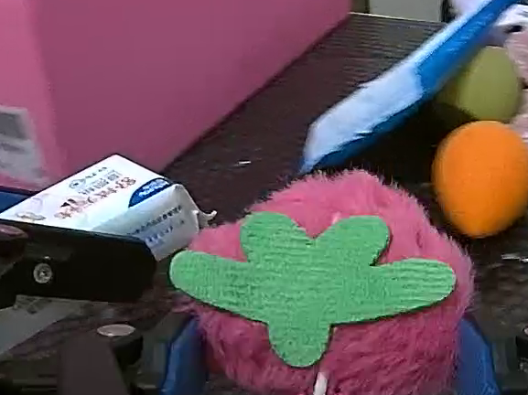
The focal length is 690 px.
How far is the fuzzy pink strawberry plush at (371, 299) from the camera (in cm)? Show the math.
Real size ≈ 5.0 cm
Edges: (243, 389), (455, 241)
Apparent size = √((455 − 243)² + (389 − 241)²) = 259 px
Depth = focal length × real size / apparent size = 690 × 5.0 / 259 = 13.3 cm
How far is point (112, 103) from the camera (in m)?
0.292
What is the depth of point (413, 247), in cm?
12.9
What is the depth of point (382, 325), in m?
0.121
